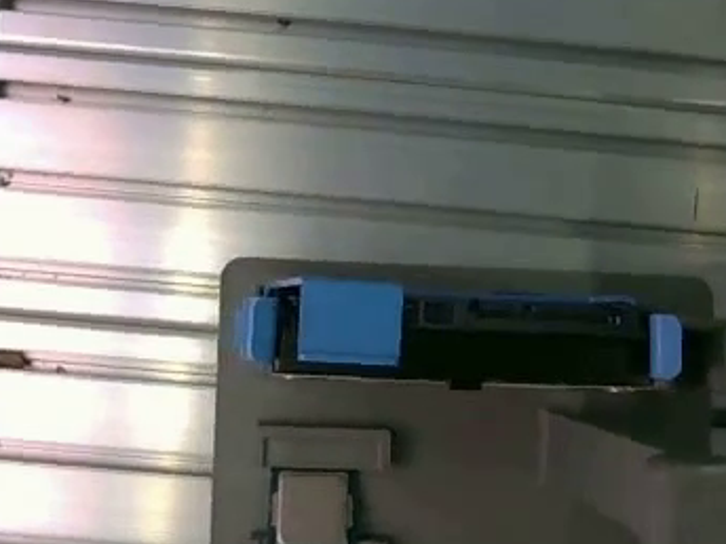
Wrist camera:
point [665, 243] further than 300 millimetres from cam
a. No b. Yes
b
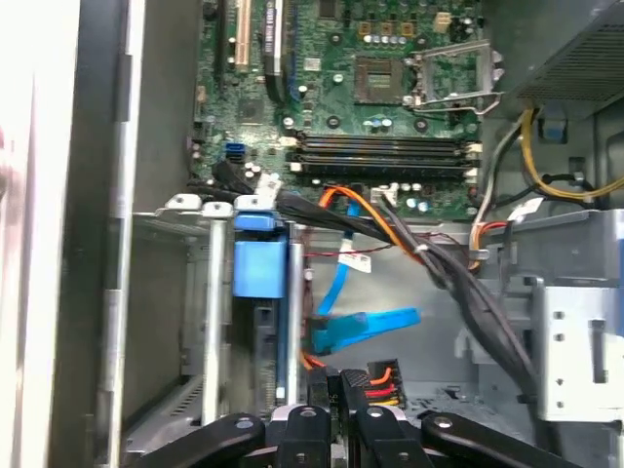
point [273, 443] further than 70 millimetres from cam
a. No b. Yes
b
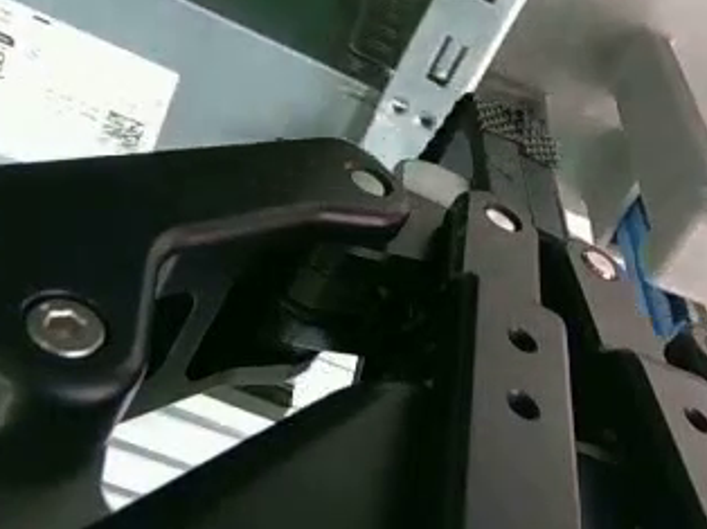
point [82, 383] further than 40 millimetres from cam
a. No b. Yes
b
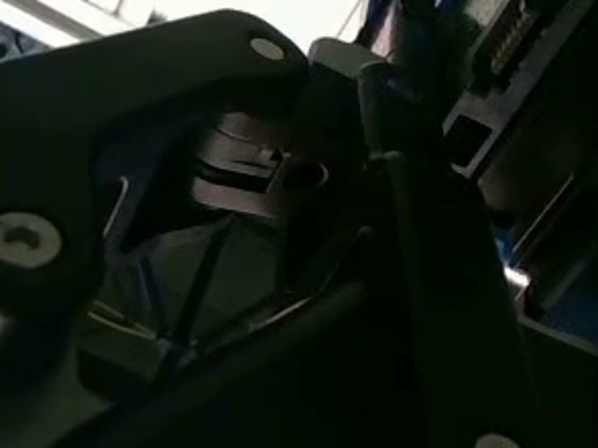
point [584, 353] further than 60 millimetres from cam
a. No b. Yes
b
